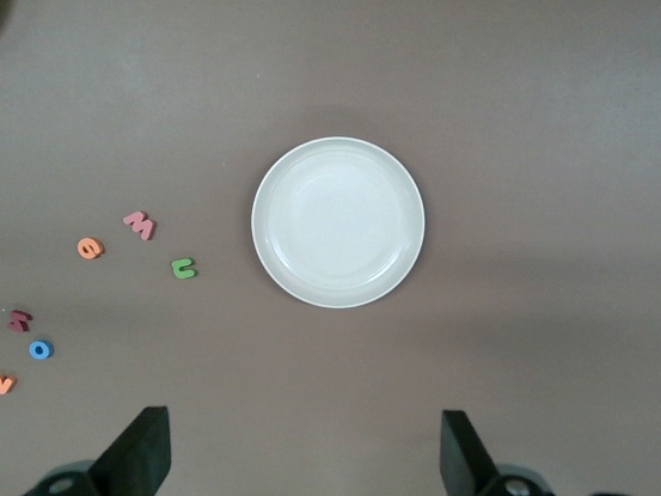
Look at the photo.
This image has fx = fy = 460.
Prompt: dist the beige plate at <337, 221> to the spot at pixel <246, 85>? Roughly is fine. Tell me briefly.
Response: That's roughly 0.19 metres.

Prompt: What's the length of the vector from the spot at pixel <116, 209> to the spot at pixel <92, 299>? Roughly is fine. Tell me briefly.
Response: I get 0.12 metres.

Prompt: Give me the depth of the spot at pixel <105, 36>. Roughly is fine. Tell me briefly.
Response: 0.52 metres from the camera.

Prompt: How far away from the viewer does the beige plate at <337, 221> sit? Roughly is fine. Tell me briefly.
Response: I'd estimate 0.55 metres.

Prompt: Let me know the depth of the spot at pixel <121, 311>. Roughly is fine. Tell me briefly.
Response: Looks like 0.59 metres.

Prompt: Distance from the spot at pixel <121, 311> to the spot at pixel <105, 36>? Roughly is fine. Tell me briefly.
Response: Somewhere around 0.33 metres.

